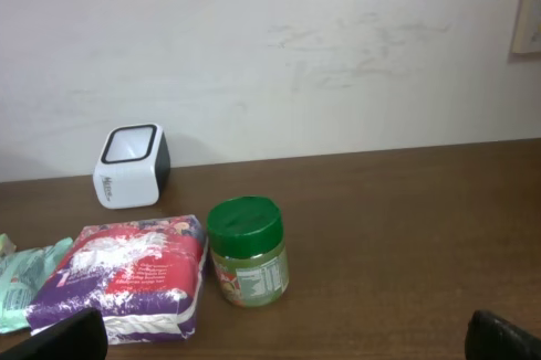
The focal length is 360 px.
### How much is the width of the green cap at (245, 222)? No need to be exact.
around 6 centimetres

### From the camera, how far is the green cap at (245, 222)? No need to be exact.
around 30 centimetres

